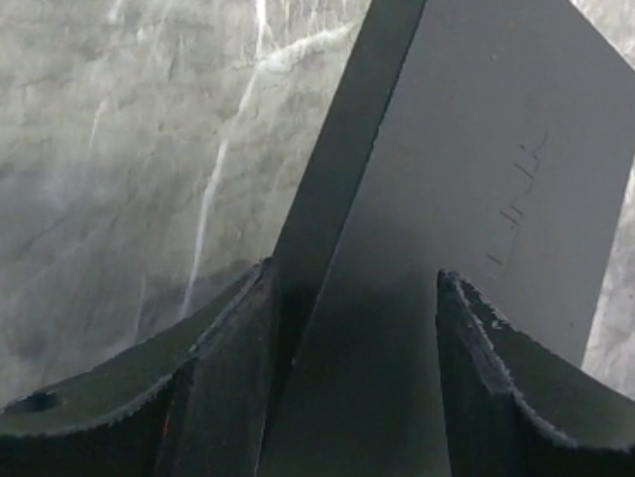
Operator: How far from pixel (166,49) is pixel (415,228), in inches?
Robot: It comes to 2.7 in.
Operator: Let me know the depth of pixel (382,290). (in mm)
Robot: 154 mm.
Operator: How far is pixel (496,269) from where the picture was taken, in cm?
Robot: Its depth is about 17.5 cm.
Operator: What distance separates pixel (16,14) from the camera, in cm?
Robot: About 13.3 cm.
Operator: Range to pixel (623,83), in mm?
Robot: Roughly 209 mm from the viewpoint.
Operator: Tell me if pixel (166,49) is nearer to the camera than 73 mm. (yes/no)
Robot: no
